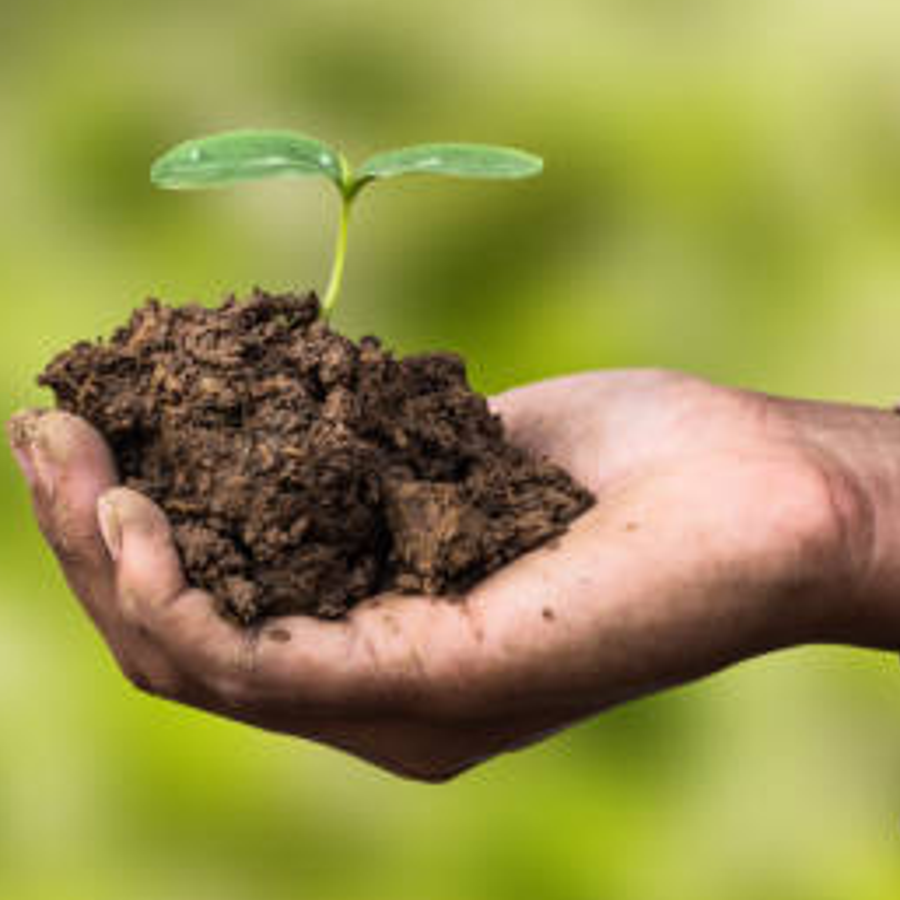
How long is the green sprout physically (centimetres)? 8.5 cm
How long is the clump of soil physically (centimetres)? 11.6 cm
